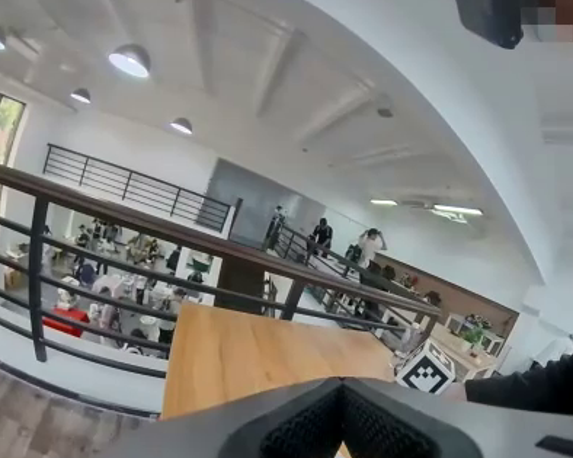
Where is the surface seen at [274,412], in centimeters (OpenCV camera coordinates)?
(-0.8, 6.6, 6.6)

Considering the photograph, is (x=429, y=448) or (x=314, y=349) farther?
(x=314, y=349)

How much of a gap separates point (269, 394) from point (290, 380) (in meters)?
0.574

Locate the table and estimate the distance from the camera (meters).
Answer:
[247,351], 0.615 meters

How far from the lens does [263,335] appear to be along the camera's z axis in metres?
0.728

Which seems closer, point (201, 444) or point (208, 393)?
point (201, 444)

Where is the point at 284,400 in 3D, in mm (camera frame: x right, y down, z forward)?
(-5, 68, 74)

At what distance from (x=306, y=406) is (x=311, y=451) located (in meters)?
0.023

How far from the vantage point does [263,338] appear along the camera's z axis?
28.06 inches

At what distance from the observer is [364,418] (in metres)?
0.065

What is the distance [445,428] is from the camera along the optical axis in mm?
39

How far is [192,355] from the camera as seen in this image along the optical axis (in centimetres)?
52.1

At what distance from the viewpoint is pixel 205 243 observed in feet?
2.837

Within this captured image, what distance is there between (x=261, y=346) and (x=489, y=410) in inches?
27.94

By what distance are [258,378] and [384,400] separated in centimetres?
56.3

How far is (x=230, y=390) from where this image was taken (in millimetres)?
442

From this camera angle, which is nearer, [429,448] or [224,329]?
[429,448]

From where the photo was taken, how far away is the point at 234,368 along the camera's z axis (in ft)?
1.715
